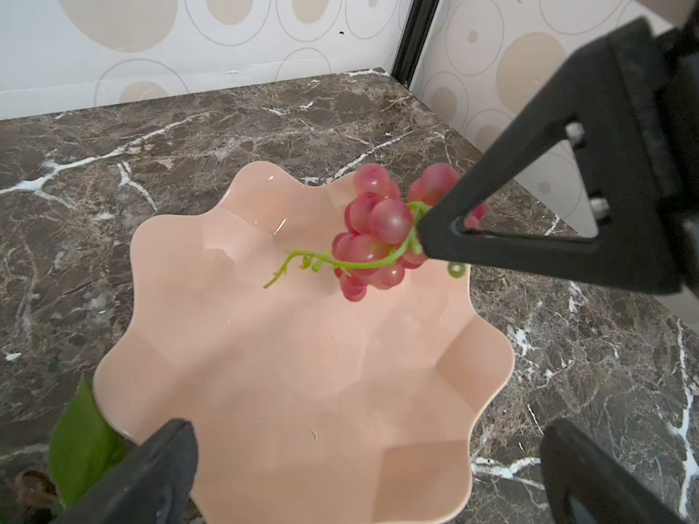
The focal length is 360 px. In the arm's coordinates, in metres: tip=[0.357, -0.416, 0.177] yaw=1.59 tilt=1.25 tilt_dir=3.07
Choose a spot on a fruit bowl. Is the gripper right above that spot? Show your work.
Fruit bowl: at (334, 396)
Where the gripper would land: (303, 517)
Error right in the image ≈ 0.020 m
Error up in the image ≈ 0.073 m
Image right, in the arm's axes = (cos(yaw), sin(yaw)) = (cos(1.59), sin(1.59)) = (-0.019, 1.000)
Image up, in the arm's axes = (-sin(yaw), cos(yaw)) = (-1.000, -0.019)
Move = error right × image right + error up × image up = 0.020 × (-0.019, 1.000) + 0.073 × (-1.000, -0.019) = (-0.073, 0.019) m
Goal = tip + move = (0.357, -0.416) + (-0.073, 0.019) = (0.284, -0.397) m
Length of the move = √((-0.073)² + 0.019²) = 0.075 m
Lined up (within 0.02 m)? 0.075 ≥ 0.02, so no
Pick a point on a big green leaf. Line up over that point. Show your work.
Big green leaf: at (87, 445)
Where the gripper would land: (303, 517)
Error right in the image ≈ -0.095 m
Error up in the image ≈ 0.017 m
Image right, in the arm's axes = (cos(yaw), sin(yaw)) = (cos(1.59), sin(1.59)) = (-0.019, 1.000)
Image up, in the arm's axes = (-sin(yaw), cos(yaw)) = (-1.000, -0.019)
Move = error right × image right + error up × image up = -0.095 × (-0.019, 1.000) + 0.017 × (-1.000, -0.019) = (-0.015, -0.095) m
Goal = tip + move = (0.357, -0.416) + (-0.015, -0.095) = (0.342, -0.511) m
Length of the move = √((-0.015)² + (-0.095)²) = 0.096 m
Lined up already (within 0.02 m)? 0.096 ≥ 0.02, so no
